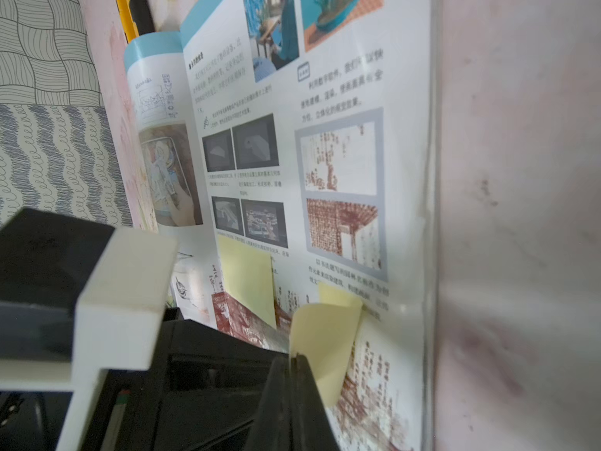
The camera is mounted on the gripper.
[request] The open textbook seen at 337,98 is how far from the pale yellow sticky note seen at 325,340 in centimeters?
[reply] Roughly 9 centimetres
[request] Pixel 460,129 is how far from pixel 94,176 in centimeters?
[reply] Roughly 75 centimetres
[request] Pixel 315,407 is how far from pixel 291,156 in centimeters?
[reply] Roughly 10 centimetres
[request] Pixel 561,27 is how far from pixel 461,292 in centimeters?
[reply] Roughly 7 centimetres
